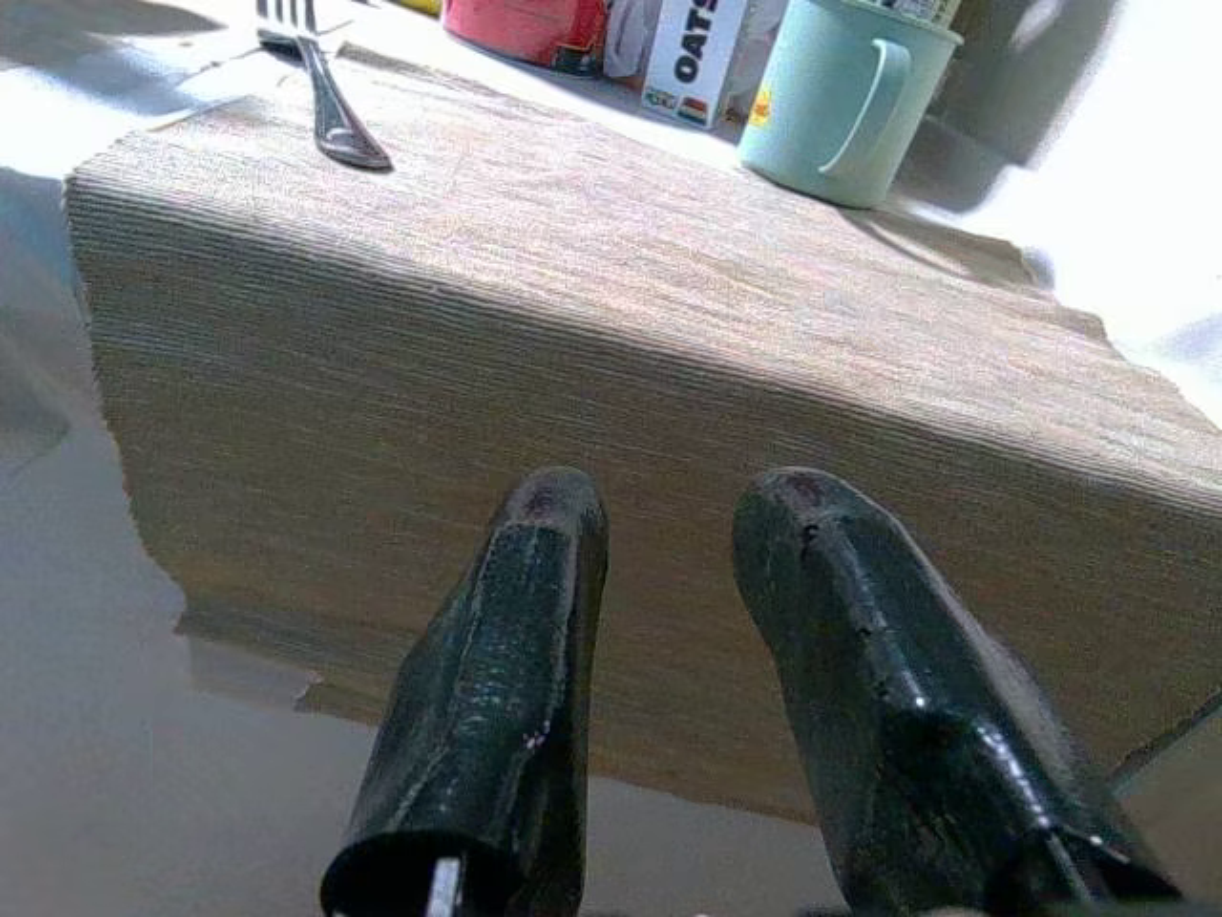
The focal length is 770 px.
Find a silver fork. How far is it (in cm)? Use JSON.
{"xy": [287, 27], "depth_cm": 33.9}
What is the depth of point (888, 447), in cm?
19.8
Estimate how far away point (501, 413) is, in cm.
19.8
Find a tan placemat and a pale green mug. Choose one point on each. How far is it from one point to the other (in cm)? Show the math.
Tan placemat: at (340, 352), depth ≈ 19.0 cm
Pale green mug: at (854, 67), depth ≈ 34.6 cm
Offset across the image ≈ 23.3 cm
Depth offset = 34.6 − 19.0 = 15.6 cm
Straight-line distance = √(offset across the image² + depth offset²) = √(23.3² + 15.6²) = 28.0 cm
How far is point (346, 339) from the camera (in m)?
0.187
